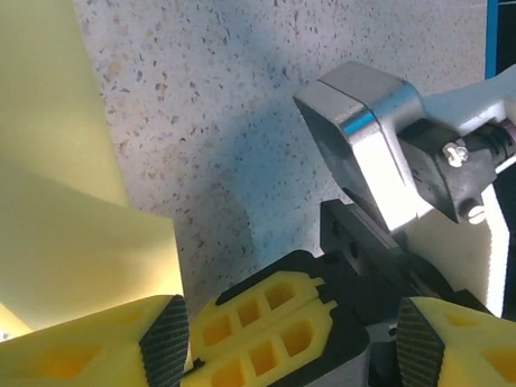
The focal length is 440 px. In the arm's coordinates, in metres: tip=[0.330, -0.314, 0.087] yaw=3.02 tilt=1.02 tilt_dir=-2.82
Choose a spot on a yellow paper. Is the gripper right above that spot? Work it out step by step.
Yellow paper: at (12, 93)
Going straight down, the gripper lands at: (104, 255)
Error right in the image ≈ -0.023 m
Error up in the image ≈ 0.049 m
Image right, in the arm's axes = (cos(yaw), sin(yaw)) = (cos(3.02), sin(3.02)) = (-0.993, 0.121)
Image up, in the arm's axes = (-sin(yaw), cos(yaw)) = (-0.121, -0.993)
Move = error right × image right + error up × image up = -0.023 × (-0.993, 0.121) + 0.049 × (-0.121, -0.993) = (0.017, -0.051) m
New position = tip + move = (0.330, -0.314) + (0.017, -0.051) = (0.347, -0.365) m
Distance to move = √(0.017² + (-0.051)²) = 0.054 m
Lined up (within 0.02 m)? 0.054 ≥ 0.02, so no
